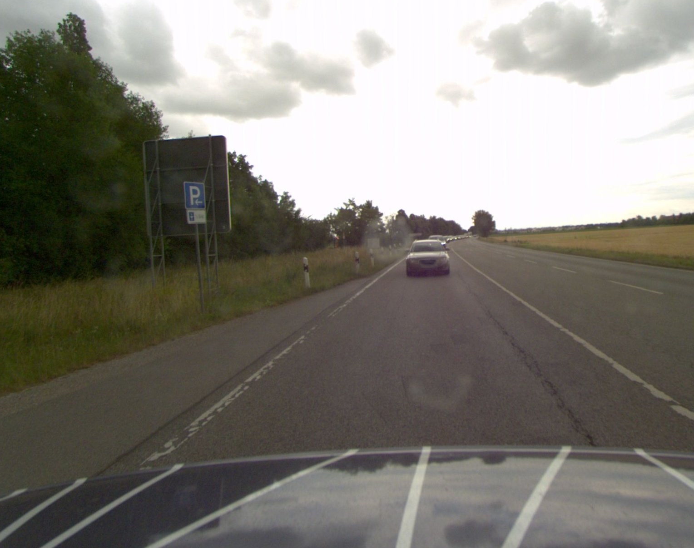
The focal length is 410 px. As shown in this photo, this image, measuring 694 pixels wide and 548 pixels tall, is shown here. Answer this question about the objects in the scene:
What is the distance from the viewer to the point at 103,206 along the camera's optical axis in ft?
58.9

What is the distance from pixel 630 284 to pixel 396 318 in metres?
8.12

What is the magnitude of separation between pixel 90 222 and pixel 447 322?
15.4 meters

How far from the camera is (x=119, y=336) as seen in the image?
909cm

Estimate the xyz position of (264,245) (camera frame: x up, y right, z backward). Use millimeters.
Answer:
(2321, -6049, -34449)

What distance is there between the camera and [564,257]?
24.9 meters

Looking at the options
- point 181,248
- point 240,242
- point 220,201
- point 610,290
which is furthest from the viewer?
point 240,242

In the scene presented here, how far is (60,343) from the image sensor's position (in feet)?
29.5

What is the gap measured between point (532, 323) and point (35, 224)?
17.1 meters

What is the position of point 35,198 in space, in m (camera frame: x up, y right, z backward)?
(2.80, -10.70, -17.02)

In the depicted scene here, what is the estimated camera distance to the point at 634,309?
781cm

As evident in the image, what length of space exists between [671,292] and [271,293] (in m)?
11.7

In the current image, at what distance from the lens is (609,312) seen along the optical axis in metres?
7.66

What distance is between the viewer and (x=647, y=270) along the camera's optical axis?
48.5 feet

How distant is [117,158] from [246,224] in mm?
11936

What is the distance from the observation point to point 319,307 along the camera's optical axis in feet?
36.1

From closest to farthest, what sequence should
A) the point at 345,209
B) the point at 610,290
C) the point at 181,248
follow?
the point at 610,290, the point at 181,248, the point at 345,209

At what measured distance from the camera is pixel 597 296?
31.9 feet

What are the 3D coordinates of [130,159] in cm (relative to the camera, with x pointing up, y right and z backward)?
(475, -849, -1863)

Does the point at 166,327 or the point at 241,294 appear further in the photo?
the point at 241,294

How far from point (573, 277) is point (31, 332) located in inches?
582

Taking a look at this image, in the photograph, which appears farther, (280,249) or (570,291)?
(280,249)

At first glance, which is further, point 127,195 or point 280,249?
point 280,249
